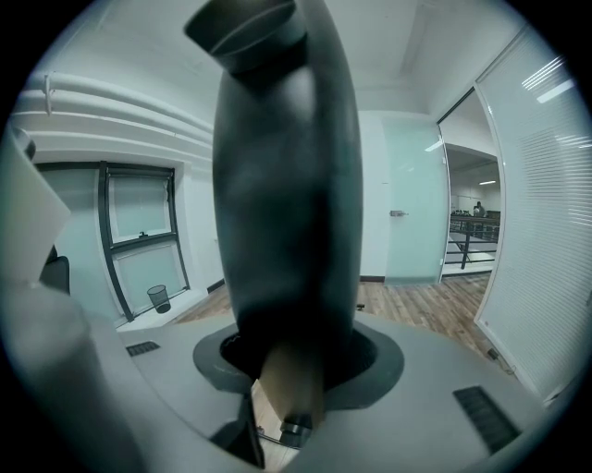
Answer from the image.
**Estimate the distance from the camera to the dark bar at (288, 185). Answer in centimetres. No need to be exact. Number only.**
5

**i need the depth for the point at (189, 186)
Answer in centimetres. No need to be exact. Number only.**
146

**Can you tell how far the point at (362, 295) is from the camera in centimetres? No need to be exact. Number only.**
165

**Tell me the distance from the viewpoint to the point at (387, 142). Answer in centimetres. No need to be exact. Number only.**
149

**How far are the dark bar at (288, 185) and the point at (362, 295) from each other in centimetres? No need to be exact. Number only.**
197

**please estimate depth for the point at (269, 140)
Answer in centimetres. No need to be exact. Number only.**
5

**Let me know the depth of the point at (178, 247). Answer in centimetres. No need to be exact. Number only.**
162

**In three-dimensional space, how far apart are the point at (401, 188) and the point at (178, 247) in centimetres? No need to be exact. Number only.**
313

